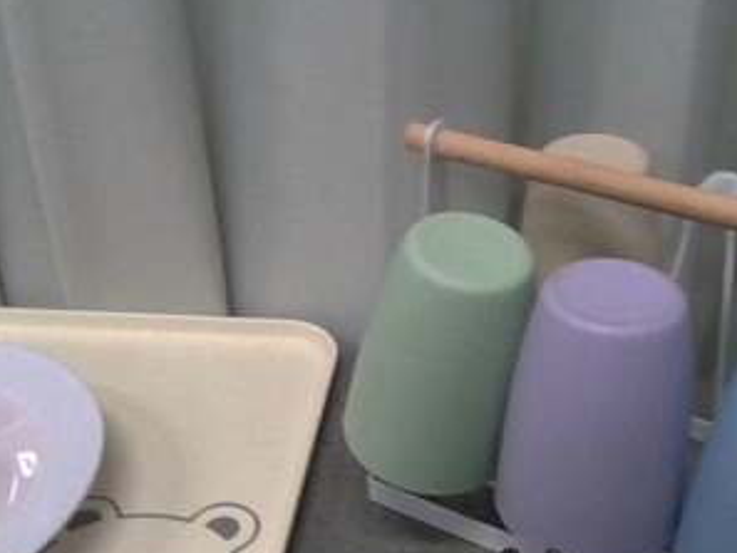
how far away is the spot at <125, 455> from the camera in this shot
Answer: As far as I can tell, the spot at <125, 455> is 53.9 cm from the camera.
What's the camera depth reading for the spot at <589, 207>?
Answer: The distance between the lens and the spot at <589, 207> is 45.2 cm.
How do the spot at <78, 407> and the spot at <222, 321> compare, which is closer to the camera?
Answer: Of the spot at <78, 407> and the spot at <222, 321>, the lower depth value goes to the spot at <78, 407>.
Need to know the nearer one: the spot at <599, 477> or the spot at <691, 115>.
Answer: Looking at the spot at <599, 477> and the spot at <691, 115>, what sits nearer the lens is the spot at <599, 477>.
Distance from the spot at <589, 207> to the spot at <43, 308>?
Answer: A string stretched from the spot at <43, 308> to the spot at <589, 207> would measure 37.4 cm.
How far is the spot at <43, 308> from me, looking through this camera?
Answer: The spot at <43, 308> is at a depth of 65.2 cm.
